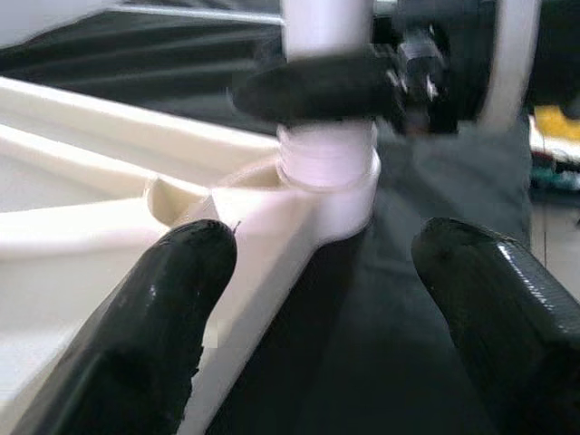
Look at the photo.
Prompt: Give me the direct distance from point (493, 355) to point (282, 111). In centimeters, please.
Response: Approximately 11.0 centimeters

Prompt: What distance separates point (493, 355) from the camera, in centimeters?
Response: Approximately 6.7 centimeters

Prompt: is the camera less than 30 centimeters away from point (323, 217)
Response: Yes

